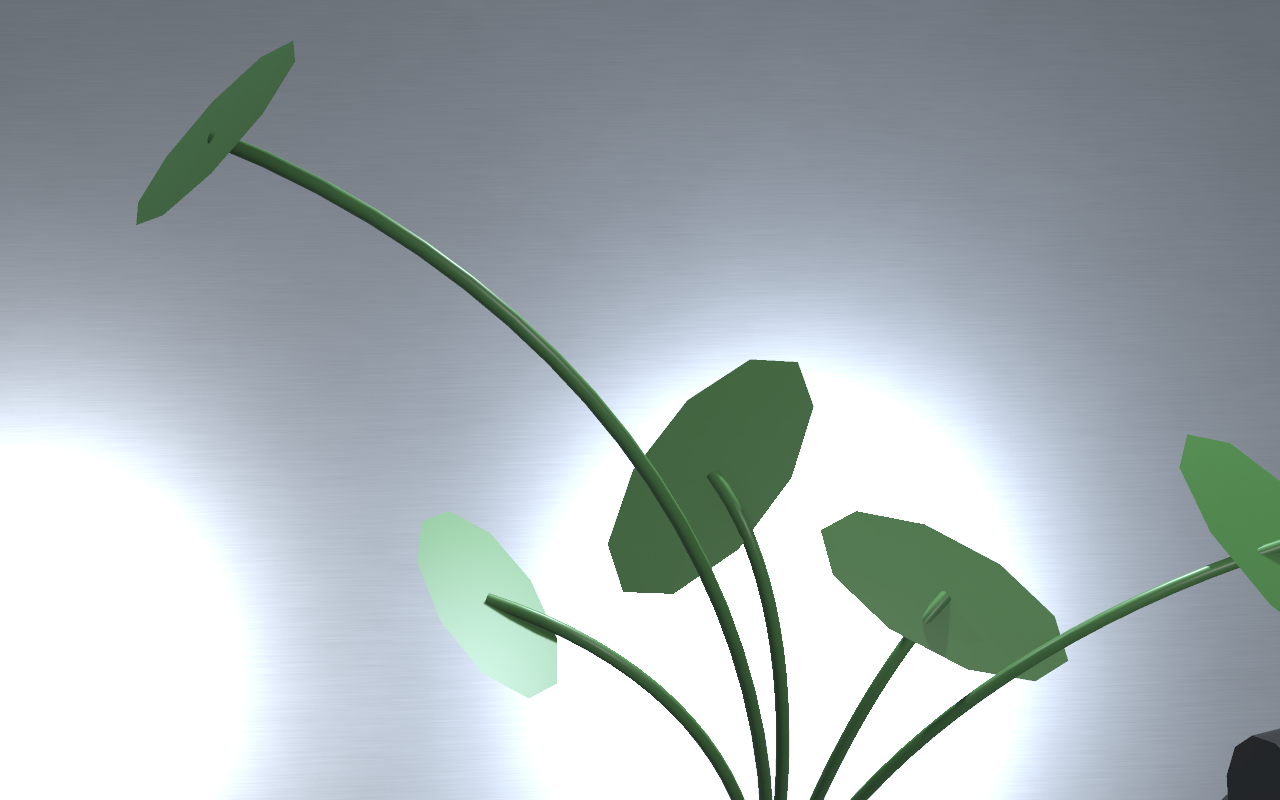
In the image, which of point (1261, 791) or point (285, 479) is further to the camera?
point (285, 479)

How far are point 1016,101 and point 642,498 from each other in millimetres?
614

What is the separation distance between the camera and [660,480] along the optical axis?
53.9cm

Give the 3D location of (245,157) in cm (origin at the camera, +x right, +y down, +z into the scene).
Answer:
(-9.5, -5.8, 51.1)

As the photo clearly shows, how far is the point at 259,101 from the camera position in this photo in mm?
491

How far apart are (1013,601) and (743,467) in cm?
10.2

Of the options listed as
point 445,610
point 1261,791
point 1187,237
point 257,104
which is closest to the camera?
point 257,104

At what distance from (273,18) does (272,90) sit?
0.672 meters

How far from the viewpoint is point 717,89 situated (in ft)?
3.686

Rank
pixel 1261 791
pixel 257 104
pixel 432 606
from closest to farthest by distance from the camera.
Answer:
pixel 257 104 < pixel 1261 791 < pixel 432 606

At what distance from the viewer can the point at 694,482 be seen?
0.587 metres

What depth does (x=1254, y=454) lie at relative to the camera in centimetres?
100.0

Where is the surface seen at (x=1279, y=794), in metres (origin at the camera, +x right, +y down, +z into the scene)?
(0.232, 0.143, 0.770)

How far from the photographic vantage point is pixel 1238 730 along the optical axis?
0.909 metres

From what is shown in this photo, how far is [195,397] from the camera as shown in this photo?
0.980 metres

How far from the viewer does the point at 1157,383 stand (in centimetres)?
102.2

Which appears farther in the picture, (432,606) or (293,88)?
(293,88)

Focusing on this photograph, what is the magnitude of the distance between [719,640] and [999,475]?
0.162 metres

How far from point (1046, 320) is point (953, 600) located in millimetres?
440

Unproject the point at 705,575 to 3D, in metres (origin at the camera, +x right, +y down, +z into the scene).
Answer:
(0.017, 0.046, 0.559)

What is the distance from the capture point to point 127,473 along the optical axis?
952 millimetres

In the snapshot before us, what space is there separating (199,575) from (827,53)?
45.3 centimetres
